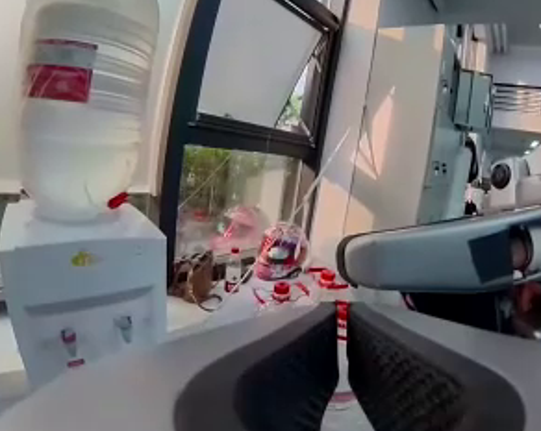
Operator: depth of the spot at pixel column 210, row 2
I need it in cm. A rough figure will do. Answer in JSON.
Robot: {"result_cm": 94}
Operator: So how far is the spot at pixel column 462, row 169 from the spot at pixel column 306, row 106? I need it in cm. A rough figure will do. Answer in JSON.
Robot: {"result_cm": 141}
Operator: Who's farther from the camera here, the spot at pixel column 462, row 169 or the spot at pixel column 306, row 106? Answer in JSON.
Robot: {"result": "spot at pixel column 462, row 169"}
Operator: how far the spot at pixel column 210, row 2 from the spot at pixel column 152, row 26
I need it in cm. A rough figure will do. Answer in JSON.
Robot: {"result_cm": 65}
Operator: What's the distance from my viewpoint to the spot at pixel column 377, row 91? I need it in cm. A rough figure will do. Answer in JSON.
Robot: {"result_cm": 137}
